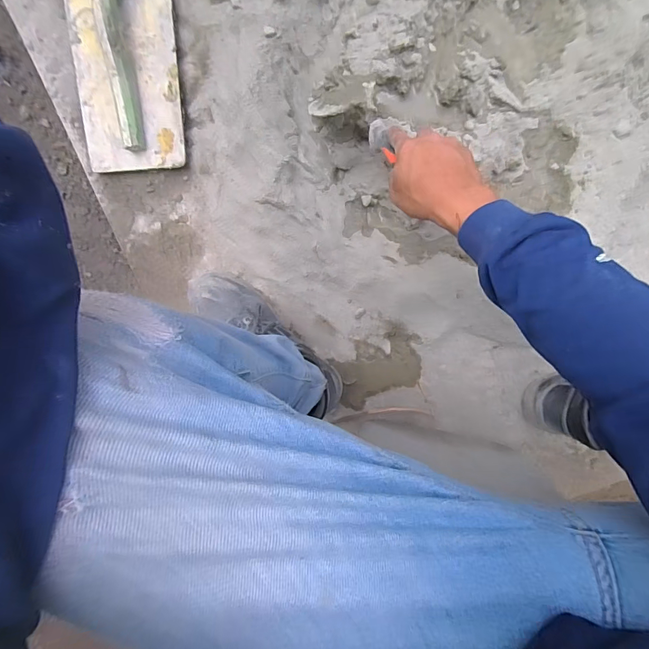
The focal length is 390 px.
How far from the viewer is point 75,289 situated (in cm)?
16.5

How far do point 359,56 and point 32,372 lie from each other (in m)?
0.585

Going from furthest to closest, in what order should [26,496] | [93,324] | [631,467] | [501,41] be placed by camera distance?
[501,41] → [631,467] → [93,324] → [26,496]

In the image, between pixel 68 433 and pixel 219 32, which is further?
pixel 219 32

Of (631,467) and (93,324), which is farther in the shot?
(631,467)

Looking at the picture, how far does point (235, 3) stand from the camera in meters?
0.560

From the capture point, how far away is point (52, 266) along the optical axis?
0.151 metres

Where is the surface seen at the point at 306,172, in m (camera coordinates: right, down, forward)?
(-0.027, -0.235, 0.591)

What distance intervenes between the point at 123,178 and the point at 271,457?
589 millimetres

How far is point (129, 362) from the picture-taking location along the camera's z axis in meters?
0.190

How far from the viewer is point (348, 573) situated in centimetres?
21.4

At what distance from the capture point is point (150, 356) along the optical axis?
216mm

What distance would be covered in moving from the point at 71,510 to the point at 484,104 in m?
0.611

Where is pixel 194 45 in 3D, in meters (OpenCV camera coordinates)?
(-0.199, -0.429, 0.589)

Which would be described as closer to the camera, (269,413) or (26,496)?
(26,496)

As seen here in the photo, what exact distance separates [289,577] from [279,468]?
0.055m

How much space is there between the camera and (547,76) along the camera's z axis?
555 mm

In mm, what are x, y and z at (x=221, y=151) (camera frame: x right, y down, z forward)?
(-161, -273, 609)

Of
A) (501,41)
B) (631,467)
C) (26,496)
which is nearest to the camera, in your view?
(26,496)

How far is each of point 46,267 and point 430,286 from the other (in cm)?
50.4

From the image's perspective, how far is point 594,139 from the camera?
54.8 cm

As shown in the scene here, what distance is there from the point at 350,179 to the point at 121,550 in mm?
546

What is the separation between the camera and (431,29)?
1.747 feet
